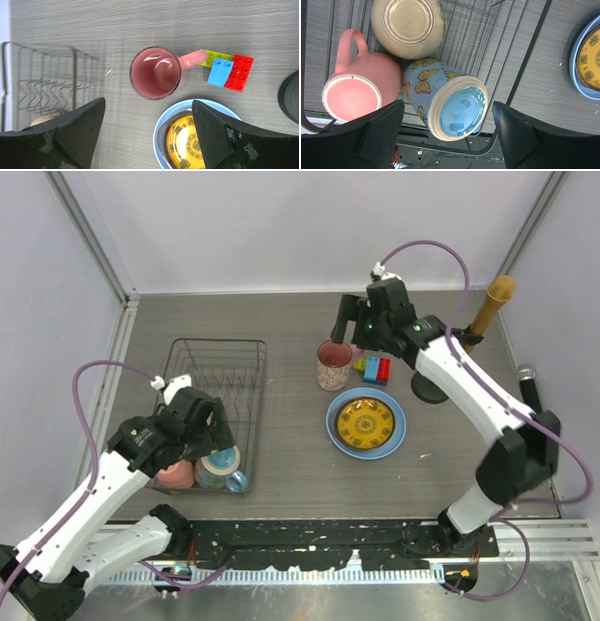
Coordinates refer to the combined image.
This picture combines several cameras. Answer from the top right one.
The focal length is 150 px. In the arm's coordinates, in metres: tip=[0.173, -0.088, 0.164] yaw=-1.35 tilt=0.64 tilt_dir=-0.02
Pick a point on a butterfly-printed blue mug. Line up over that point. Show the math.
Butterfly-printed blue mug: at (449, 102)
Going straight down, the gripper lands at: (446, 101)
Error right in the picture: about 0.003 m
Error up in the picture: about -0.002 m
Picture right, in the arm's axes = (cos(yaw), sin(yaw)) = (cos(-1.35), sin(-1.35)) = (0.219, -0.976)
Picture up, in the arm's axes = (-sin(yaw), cos(yaw)) = (0.976, 0.219)
Move = error right * picture right + error up * picture up = 0.003 * (0.219, -0.976) + (-0.002) * (0.976, 0.219) = (-0.001, -0.003) m
New position = tip + move = (0.173, -0.088) + (-0.001, -0.003) = (0.172, -0.091) m
Length of the move = sqrt((-0.001)^2 + (-0.003)^2) = 0.003 m
Lined up to begin with (within 0.02 m)? 0.003 < 0.02, so yes
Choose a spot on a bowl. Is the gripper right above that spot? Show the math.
Bowl: at (410, 26)
Going straight down, the gripper lands at: (446, 101)
Error right in the picture: about -0.036 m
Error up in the picture: about 0.079 m
Picture right, in the arm's axes = (cos(yaw), sin(yaw)) = (cos(-1.35), sin(-1.35)) = (0.219, -0.976)
Picture up, in the arm's axes = (-sin(yaw), cos(yaw)) = (0.976, 0.219)
Move = error right * picture right + error up * picture up = -0.036 * (0.219, -0.976) + 0.079 * (0.976, 0.219) = (0.069, 0.052) m
New position = tip + move = (0.173, -0.088) + (0.069, 0.052) = (0.242, -0.036) m
Length of the move = sqrt(0.069^2 + 0.052^2) = 0.086 m
Lined up (within 0.02 m)? 0.086 >= 0.02, so no
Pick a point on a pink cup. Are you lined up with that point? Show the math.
Pink cup: at (360, 88)
Going straight down, the gripper lands at: (446, 101)
Error right in the picture: about -0.086 m
Error up in the picture: about 0.012 m
Picture right, in the arm's axes = (cos(yaw), sin(yaw)) = (cos(-1.35), sin(-1.35)) = (0.219, -0.976)
Picture up, in the arm's axes = (-sin(yaw), cos(yaw)) = (0.976, 0.219)
Move = error right * picture right + error up * picture up = -0.086 * (0.219, -0.976) + 0.012 * (0.976, 0.219) = (-0.007, 0.087) m
New position = tip + move = (0.173, -0.088) + (-0.007, 0.087) = (0.166, -0.001) m
Length of the move = sqrt((-0.007)^2 + 0.087^2) = 0.087 m
Lined up (within 0.02 m)? 0.087 >= 0.02, so no
